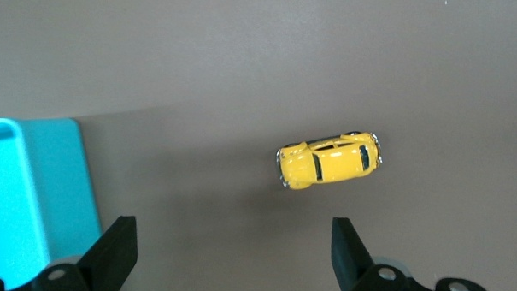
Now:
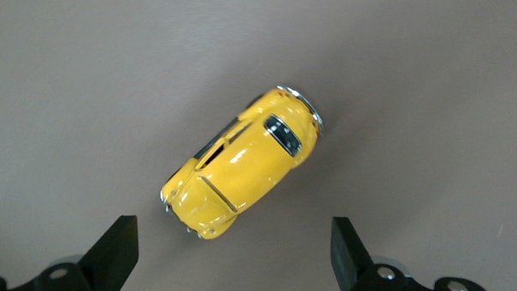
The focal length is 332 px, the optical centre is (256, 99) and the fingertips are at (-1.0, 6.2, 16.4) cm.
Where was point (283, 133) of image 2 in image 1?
[364, 156]
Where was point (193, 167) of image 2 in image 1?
[307, 147]
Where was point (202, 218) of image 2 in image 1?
[299, 175]
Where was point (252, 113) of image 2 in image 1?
[351, 138]
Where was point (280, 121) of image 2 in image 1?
[366, 150]
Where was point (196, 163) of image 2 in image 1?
[309, 146]
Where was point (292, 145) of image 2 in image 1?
[365, 164]
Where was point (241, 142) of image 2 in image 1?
[343, 149]
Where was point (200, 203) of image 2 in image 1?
[305, 165]
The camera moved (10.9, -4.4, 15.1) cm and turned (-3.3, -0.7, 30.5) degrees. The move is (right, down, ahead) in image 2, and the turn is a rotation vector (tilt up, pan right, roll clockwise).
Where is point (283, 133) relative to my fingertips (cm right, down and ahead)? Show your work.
In image 1: (364, 156)
Lens distortion: small
Without the rotation = (364, 156) rotated by (3.3, 0.7, -30.5) degrees = (377, 74)
Disparity in x = 377 − 283 = 94 px
Pixels from centre = 377 − 256 = 121 px
Depth = (focal length × move right − pixels from centre × move ahead) / disparity = (332 × 10.9 − 121 × 15.1) / 94 = (3618.8 − 1827.1) / 94 = 1791.7 / 94 = 19.1 cm
Right of the camera = (x − centre x) × depth / focal length = (283 − 256) × 19.1 / 332 = 1.6 cm
Down from the camera = (y − centre y) × depth / focal length = (133 − 99) × 19.1 / 332 = 2.0 cm
From the fingertips = (right, down, depth) − fingertips = (1.6, 2.0, 19.1) − (-1.0, 6.2, 16.4) = (2.6, -4.2, 2.7) cm
Between the fingers? no
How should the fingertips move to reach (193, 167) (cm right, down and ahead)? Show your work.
In image 1: (307, 147)
Lens distortion: small
Without the rotation = (307, 147) rotated by (3.3, 0.7, -30.5) degrees = (323, 95)
Disparity in x = 323 − 193 = 130 px
Pixels from centre = 323 − 256 = 67 px
Depth = (focal length × move right − pixels from centre × move ahead) / disparity = (332 × 10.9 − 67 × 15.1) / 130 = (3618.8 − 1011.7) / 130 = 2607.1 / 130 = 20.1 cm
Right of the camera = (x − centre x) × depth / focal length = (193 − 256) × 20.1 / 332 = -3.8 cm
Down from the camera = (y − centre y) × depth / focal length = (167 − 99) × 20.1 / 332 = 4.1 cm
From the fingertips = (right, down, depth) − fingertips = (-3.8, 4.1, 20.1) − (-1.0, 6.2, 16.4) = (-2.8, -2.1, 3.7) cm
Between the fingers? no
